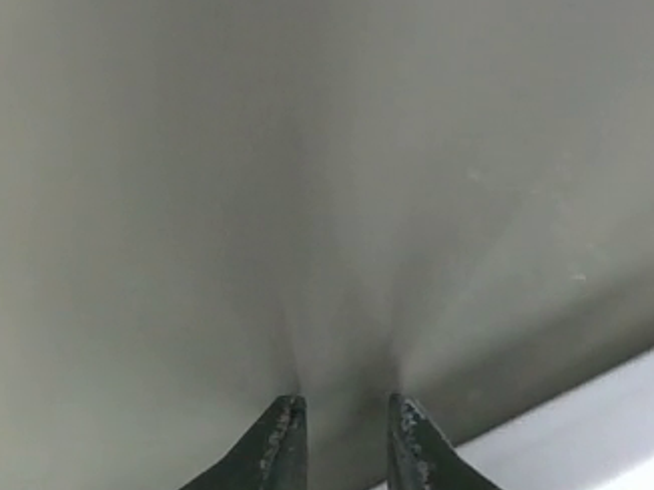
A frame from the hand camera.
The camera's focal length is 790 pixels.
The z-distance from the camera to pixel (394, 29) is 4.7in.
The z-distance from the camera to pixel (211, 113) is 4.9in.
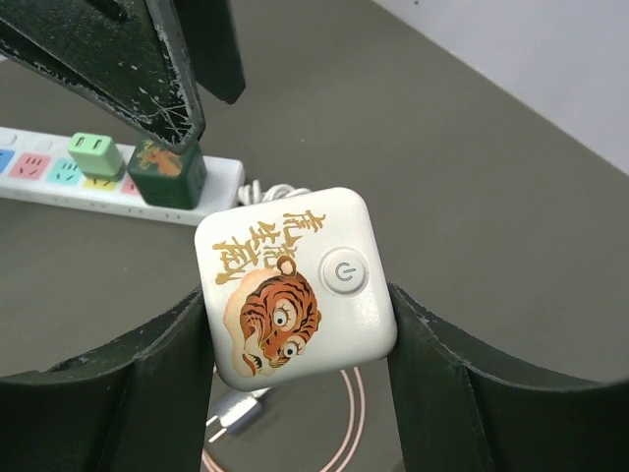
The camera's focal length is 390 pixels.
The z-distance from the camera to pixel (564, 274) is 16.6in.
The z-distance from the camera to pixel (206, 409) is 4.7in.
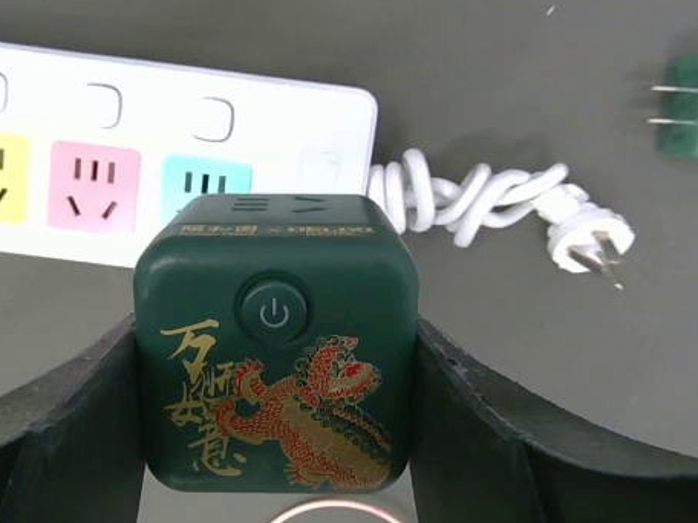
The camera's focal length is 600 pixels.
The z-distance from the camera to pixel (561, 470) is 2.5in.
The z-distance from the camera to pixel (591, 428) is 3.3in.
